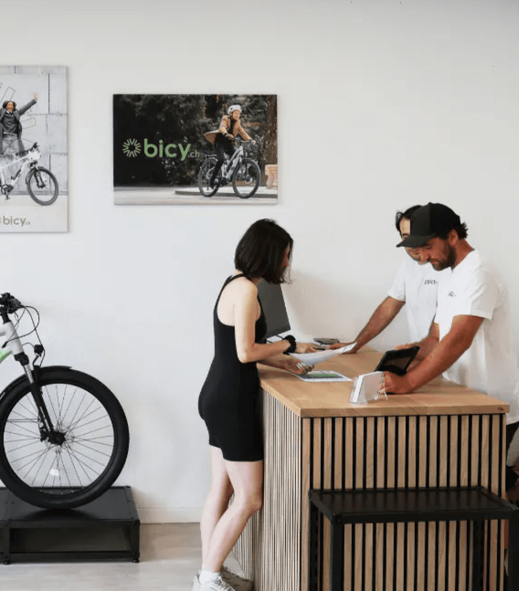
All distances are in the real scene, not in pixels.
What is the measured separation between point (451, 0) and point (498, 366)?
220 cm

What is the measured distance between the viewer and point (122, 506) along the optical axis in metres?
3.86

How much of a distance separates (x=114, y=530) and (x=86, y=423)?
0.57 m

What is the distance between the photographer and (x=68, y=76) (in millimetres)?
4012

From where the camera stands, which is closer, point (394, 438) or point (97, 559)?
point (394, 438)

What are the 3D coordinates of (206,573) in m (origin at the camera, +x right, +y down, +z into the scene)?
(-0.21, 1.09, 3.06)

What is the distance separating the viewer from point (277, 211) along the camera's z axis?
415 centimetres

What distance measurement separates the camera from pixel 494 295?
286 centimetres

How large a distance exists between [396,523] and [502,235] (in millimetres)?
2274

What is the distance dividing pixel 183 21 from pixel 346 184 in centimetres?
120

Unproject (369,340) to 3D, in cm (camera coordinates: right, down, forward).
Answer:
(57, 23, 404)

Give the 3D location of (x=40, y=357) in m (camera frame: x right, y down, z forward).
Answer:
(-1.14, 0.32, 4.07)

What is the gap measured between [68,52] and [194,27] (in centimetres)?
66

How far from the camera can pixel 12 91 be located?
3.98 meters

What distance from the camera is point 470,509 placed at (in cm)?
231

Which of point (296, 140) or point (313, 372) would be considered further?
point (296, 140)

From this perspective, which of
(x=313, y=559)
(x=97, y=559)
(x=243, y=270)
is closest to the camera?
(x=313, y=559)

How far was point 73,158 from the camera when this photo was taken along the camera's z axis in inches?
159

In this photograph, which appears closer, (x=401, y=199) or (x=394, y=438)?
(x=394, y=438)

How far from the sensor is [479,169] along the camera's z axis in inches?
167

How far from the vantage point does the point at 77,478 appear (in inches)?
163

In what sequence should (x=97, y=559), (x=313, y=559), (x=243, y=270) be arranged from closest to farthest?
(x=313, y=559) < (x=243, y=270) < (x=97, y=559)

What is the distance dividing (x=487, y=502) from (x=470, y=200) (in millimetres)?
2226
